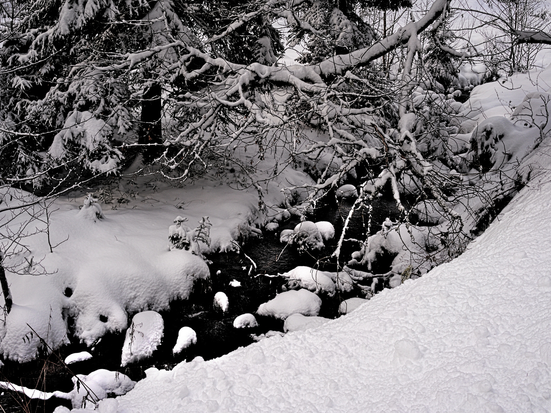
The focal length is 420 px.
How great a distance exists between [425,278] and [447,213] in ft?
5.46

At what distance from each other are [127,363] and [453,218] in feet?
15.1

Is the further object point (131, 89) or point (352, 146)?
point (131, 89)

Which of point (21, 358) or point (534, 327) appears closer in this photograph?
point (534, 327)

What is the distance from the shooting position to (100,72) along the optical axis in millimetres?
8011

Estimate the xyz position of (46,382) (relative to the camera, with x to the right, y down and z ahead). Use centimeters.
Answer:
(-282, 216, 501)

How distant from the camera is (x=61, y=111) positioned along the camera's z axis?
8407 mm

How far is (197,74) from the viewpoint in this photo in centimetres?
718

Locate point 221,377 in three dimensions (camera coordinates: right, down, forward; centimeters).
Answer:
(-40, 125, 303)

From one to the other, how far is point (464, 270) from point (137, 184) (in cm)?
834

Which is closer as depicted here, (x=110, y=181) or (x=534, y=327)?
(x=534, y=327)

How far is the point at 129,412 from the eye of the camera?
2876 millimetres

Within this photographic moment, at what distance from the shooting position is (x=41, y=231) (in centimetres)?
620

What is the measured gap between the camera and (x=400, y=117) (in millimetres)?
5899

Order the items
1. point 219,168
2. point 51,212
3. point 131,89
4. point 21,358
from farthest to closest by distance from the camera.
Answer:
point 219,168
point 131,89
point 51,212
point 21,358

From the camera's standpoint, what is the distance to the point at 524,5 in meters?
19.3

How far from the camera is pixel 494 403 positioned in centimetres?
238

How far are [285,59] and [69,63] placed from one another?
46.8 ft

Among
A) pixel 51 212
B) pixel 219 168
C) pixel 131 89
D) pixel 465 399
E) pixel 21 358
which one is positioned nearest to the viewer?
pixel 465 399

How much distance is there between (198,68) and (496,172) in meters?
6.37

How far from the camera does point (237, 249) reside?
334 inches

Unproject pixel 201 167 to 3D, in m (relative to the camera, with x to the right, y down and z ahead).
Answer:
(-2.07, -1.09, 11.49)

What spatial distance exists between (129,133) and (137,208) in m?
3.22
